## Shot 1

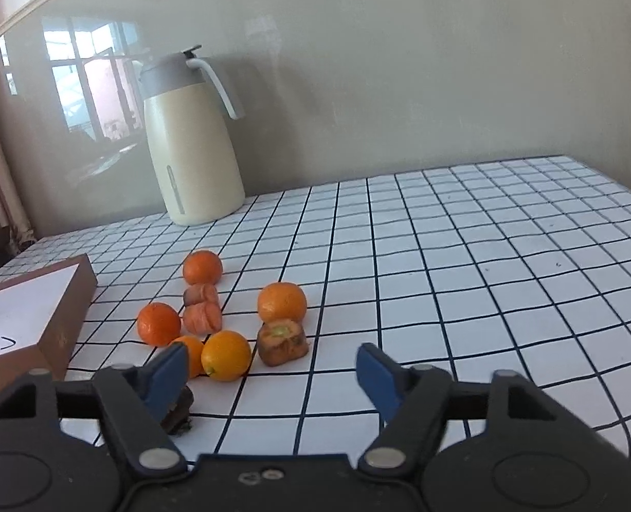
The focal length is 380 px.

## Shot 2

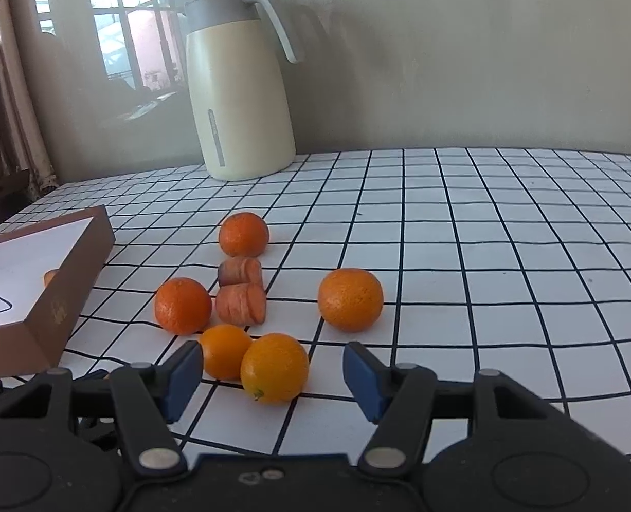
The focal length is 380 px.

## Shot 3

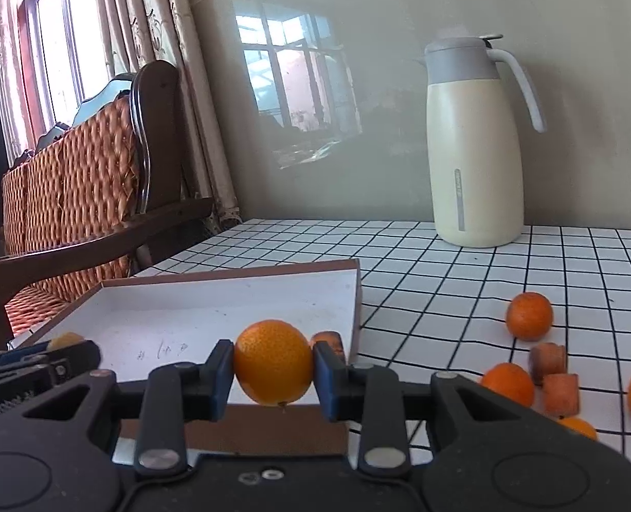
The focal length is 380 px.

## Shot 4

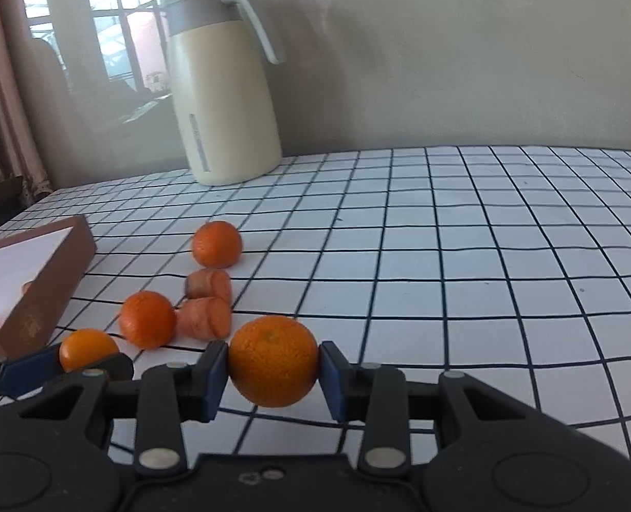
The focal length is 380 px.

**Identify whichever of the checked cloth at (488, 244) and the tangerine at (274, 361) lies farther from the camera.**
The checked cloth

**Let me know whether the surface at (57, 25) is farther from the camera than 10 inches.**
Yes

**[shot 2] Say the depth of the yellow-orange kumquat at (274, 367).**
6.9 inches

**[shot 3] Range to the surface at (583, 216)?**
19.2 inches

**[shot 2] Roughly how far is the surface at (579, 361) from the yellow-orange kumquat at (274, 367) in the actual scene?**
6.7 inches

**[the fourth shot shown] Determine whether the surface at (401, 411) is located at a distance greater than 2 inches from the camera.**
Yes

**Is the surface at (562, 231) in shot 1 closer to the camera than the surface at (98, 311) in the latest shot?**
No

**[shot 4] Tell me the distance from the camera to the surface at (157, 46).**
21.4 inches

